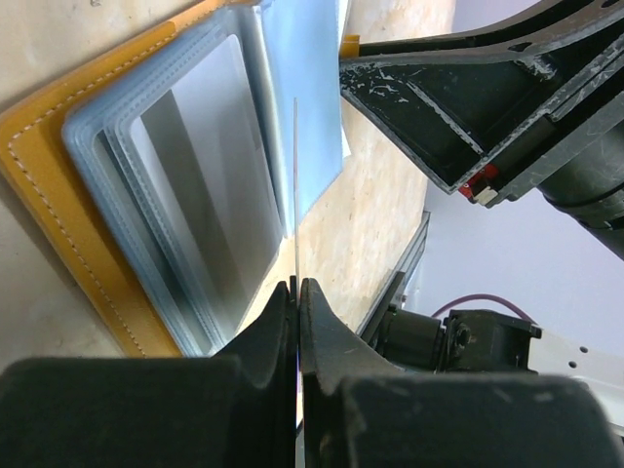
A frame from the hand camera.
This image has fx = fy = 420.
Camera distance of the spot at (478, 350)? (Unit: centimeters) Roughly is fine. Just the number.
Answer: 41
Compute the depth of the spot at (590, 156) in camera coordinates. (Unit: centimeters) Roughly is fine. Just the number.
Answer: 19
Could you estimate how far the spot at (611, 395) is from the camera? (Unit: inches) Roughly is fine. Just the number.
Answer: 15
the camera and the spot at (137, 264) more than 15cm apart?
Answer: No.
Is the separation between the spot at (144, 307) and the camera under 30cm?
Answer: Yes.
